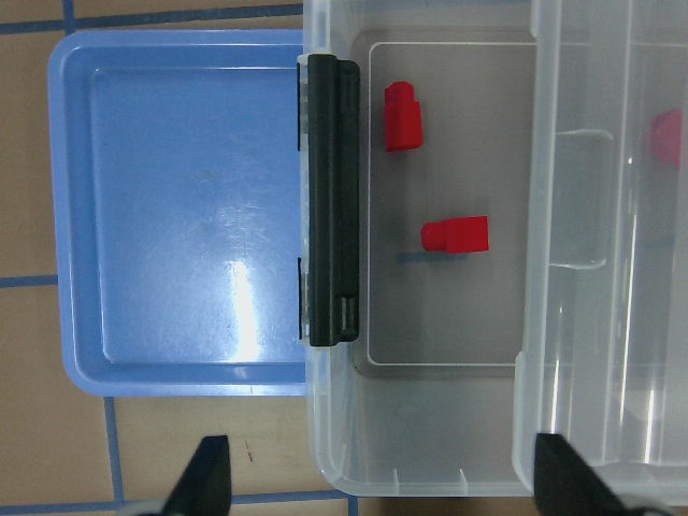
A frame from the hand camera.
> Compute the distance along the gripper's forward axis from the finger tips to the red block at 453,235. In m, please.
I'd say 0.289m.
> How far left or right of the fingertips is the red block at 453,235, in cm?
8.2cm to the right or so.
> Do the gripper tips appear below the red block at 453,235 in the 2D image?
Yes.
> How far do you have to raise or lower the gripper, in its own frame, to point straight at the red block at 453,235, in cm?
You'd move 4.9cm up.
